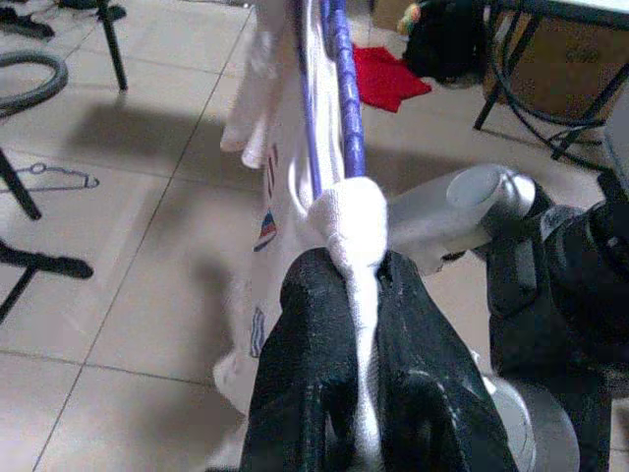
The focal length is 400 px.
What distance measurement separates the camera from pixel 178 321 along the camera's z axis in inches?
36.01

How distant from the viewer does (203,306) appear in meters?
0.94

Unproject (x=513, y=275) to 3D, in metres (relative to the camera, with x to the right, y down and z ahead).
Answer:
(0.154, 0.031, 0.314)

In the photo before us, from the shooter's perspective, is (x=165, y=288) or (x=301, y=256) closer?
(x=301, y=256)

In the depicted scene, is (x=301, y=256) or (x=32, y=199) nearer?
(x=301, y=256)

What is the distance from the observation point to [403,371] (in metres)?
0.06

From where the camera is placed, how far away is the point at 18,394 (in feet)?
2.61

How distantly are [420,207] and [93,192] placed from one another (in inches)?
38.31

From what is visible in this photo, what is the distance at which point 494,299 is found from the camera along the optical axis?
0.33 m

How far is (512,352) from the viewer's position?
309 millimetres

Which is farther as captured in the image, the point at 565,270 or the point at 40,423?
the point at 40,423

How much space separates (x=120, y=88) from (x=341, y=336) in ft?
5.01

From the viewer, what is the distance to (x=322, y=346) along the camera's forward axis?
0.203ft

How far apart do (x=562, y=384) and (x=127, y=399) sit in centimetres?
80.9

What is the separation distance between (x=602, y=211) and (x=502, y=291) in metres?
0.10

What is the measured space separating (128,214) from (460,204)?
923mm

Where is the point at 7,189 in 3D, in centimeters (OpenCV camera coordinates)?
(-82.1, -12.4, 104.3)

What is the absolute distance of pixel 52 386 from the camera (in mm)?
809

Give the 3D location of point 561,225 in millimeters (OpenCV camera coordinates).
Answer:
(187, -8, 305)

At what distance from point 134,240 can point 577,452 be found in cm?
99.7

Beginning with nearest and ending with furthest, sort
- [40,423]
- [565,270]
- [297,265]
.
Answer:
[297,265] → [565,270] → [40,423]

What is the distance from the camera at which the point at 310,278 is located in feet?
0.24

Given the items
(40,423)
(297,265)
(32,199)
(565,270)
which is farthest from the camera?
(32,199)
